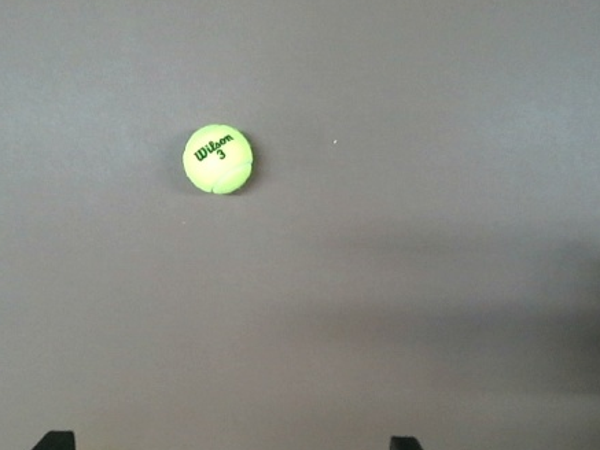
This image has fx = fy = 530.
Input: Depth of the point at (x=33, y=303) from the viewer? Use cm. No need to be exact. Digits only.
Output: 58
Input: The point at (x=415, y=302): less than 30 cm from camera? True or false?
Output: false
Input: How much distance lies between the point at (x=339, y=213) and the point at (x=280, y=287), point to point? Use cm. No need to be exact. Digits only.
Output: 10
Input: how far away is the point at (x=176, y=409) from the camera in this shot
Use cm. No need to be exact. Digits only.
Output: 60
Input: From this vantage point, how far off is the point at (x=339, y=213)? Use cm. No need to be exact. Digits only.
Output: 58
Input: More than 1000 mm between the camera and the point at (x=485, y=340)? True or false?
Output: false
